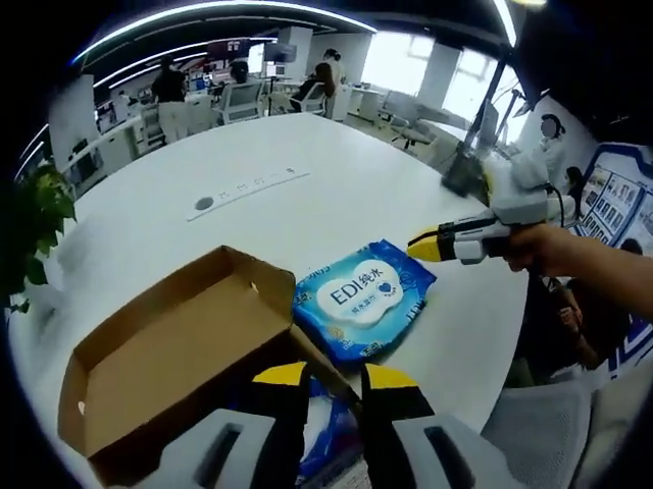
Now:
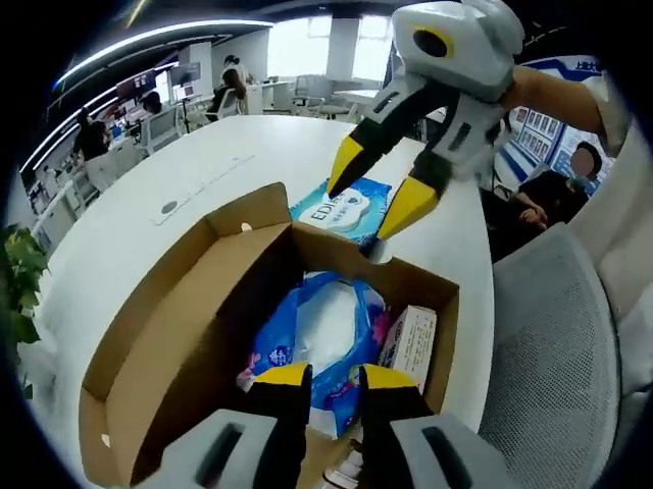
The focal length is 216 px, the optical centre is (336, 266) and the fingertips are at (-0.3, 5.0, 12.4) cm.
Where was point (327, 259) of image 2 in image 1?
[316, 371]
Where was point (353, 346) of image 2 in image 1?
[310, 458]
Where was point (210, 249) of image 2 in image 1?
[223, 281]
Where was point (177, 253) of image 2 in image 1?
[191, 272]
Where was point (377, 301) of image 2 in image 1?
[349, 426]
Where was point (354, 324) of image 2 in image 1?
[316, 440]
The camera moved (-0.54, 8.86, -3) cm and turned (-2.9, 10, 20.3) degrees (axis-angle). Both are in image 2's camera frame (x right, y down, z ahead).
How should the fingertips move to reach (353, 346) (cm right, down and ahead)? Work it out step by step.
Match in image 1: (310, 458)
Lens distortion: too large to triangulate
Depth by eye ≈ 15.0 cm
Right of the camera ≈ 1.2 cm
Down from the camera ≈ 5.9 cm
From the fingertips = (right, down, depth) - fingertips = (1.2, 5.9, 15.0) - (-0.3, 5.0, 12.4) = (1.5, 0.9, 2.6) cm
Between the fingers? no
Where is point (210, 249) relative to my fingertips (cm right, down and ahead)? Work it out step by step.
Match in image 1: (223, 281)
Lens distortion: too large to triangulate
Depth by eye ≈ 24.5 cm
Right of the camera ≈ -16.3 cm
Down from the camera ≈ -2.2 cm
From the fingertips = (right, down, depth) - fingertips = (-16.3, -2.2, 24.5) - (-0.3, 5.0, 12.4) = (-16.0, -7.2, 12.1) cm
Between the fingers? no
